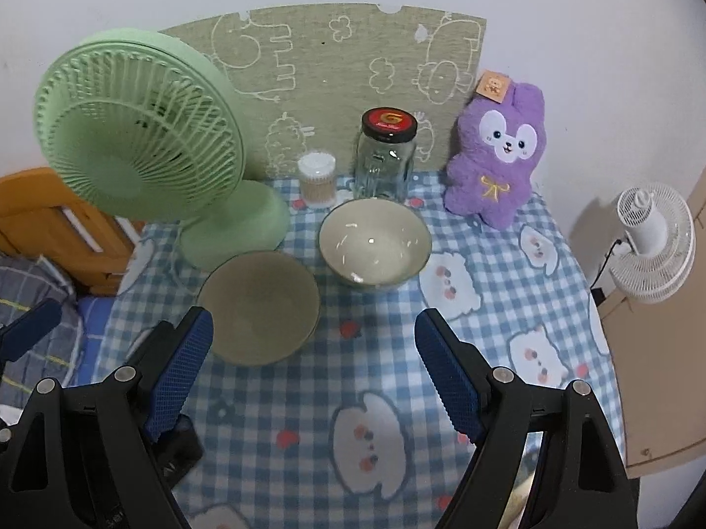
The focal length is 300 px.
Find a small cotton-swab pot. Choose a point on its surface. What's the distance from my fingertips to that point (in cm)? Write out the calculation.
Where the fingertips would meet: at (316, 315), depth ≈ 12.9 cm
Small cotton-swab pot: at (316, 181), depth ≈ 41.8 cm
Ahead = object depth − fingertip depth = 41.8 − 12.9 = 28.9 cm
Right of the fingertips ≈ 0.3 cm
Down from the fingertips ≈ -10.5 cm
Distance = √(ahead² + right² + down²) = √(28.9² + 0.3² + (-10.5)²) = 30.7 cm
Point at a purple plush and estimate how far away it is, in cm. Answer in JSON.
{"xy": [499, 159], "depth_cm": 35.1}
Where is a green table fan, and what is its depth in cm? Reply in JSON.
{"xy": [143, 149], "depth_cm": 19.4}
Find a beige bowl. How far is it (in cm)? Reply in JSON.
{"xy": [259, 305], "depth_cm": 31.6}
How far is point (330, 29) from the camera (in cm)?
32.6
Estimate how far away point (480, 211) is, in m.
0.412
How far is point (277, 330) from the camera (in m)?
0.283
